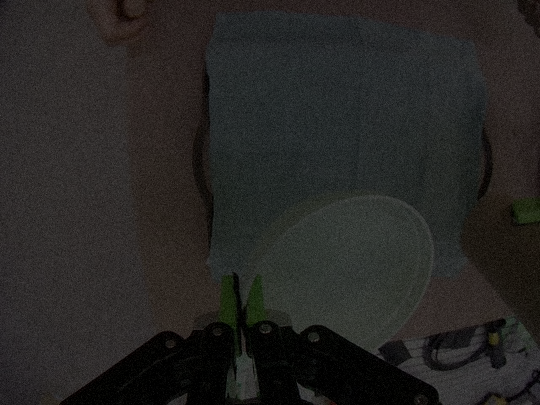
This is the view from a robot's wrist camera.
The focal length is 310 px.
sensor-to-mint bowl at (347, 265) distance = 17 centimeters
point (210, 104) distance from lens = 37 centimeters
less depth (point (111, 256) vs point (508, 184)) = point (508, 184)
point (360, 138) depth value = 39 centimeters
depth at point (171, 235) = 43 centimeters
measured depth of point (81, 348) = 150 centimeters
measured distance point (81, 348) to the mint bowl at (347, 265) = 195 centimeters
